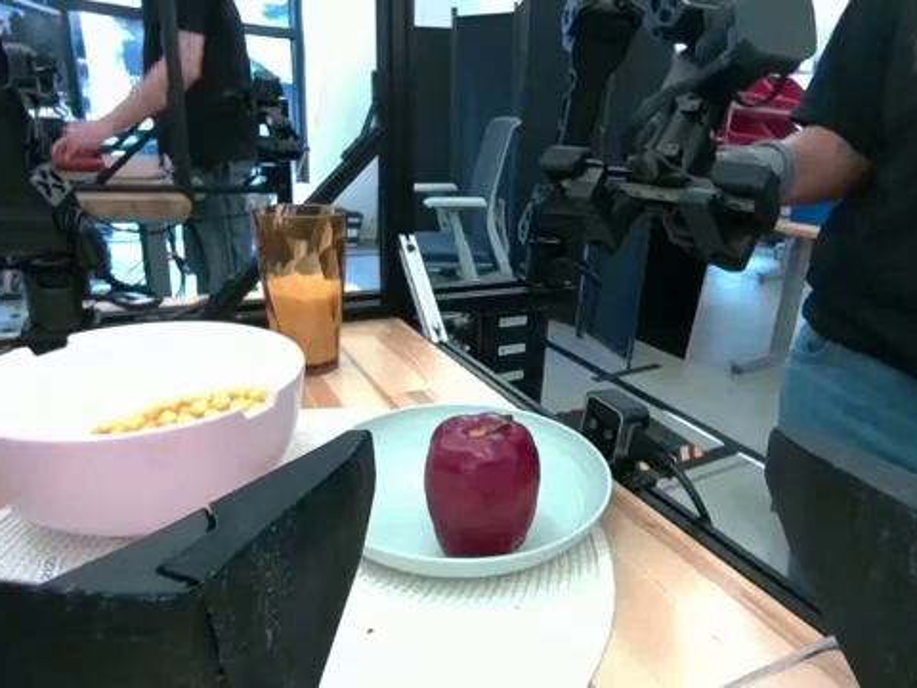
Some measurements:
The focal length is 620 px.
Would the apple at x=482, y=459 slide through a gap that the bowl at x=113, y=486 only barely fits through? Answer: yes
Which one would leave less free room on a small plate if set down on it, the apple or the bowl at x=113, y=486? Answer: the bowl
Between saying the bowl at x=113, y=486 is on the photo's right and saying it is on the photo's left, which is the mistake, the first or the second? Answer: the first
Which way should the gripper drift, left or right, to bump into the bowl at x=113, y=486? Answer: left
